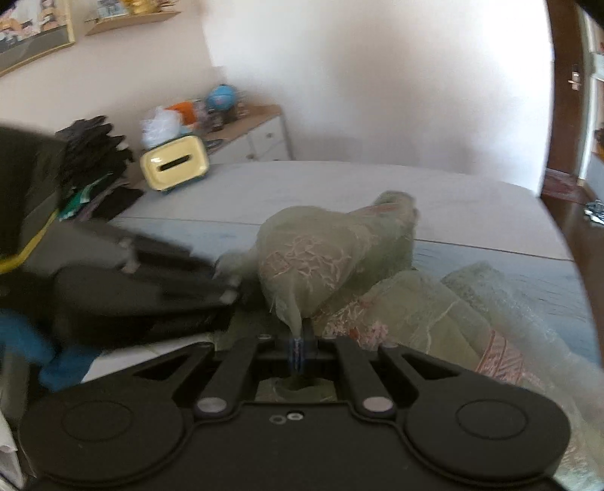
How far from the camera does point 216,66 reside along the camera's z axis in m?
1.090

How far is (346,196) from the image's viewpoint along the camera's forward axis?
0.524 m

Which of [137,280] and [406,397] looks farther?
[137,280]

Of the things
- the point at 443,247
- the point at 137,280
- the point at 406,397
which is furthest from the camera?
the point at 443,247

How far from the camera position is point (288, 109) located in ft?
3.747

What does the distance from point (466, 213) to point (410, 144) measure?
0.763 meters

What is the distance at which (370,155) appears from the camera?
1148mm

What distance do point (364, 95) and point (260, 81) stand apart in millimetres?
479

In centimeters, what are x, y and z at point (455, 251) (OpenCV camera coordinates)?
(22.5, -1.5, 36.3)

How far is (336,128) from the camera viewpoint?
3.698 ft

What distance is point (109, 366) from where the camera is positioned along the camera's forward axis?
0.299m

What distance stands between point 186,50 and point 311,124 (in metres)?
0.690

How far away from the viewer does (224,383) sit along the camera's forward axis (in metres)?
0.064

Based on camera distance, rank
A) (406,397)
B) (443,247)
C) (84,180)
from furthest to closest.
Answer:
(84,180), (443,247), (406,397)

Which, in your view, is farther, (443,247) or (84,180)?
(84,180)

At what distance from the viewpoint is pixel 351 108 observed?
104.1cm

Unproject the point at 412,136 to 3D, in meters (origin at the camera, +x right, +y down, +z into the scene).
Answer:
(0.469, -0.519, 1.018)

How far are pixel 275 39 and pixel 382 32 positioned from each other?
454 millimetres

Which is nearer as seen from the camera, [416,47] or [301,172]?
[301,172]

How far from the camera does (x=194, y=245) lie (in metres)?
0.488

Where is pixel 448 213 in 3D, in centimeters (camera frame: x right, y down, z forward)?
(25.6, -8.3, 43.3)

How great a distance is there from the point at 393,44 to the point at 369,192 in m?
0.778

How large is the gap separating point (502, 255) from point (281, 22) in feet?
3.911
